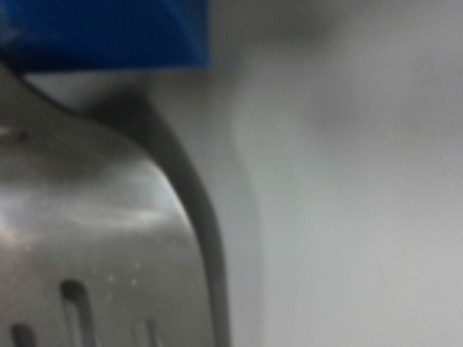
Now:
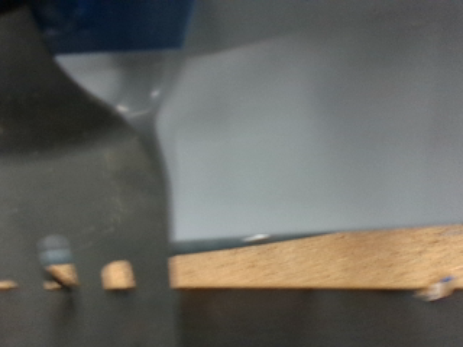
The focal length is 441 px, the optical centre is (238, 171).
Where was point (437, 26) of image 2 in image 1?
out of view
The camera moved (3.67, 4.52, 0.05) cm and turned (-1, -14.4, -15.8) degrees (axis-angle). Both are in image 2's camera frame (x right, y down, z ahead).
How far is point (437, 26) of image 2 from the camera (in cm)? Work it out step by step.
Same point in image 1: out of view, so can't triangulate
Estimated depth ≈ 6.6 cm
